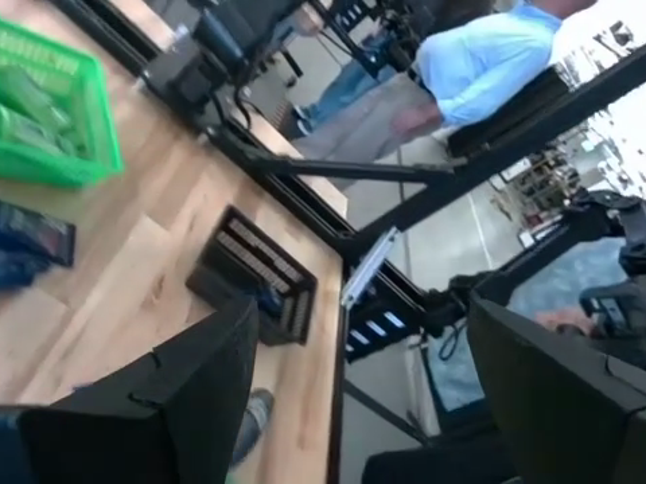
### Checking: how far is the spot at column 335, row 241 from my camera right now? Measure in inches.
30.4 inches

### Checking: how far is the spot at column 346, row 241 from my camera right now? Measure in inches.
30.3 inches

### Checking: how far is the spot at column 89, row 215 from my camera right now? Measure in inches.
17.3 inches

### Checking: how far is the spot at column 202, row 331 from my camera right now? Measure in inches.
3.2 inches

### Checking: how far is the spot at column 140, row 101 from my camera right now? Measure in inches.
23.2 inches

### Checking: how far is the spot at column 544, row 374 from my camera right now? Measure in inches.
2.9 inches

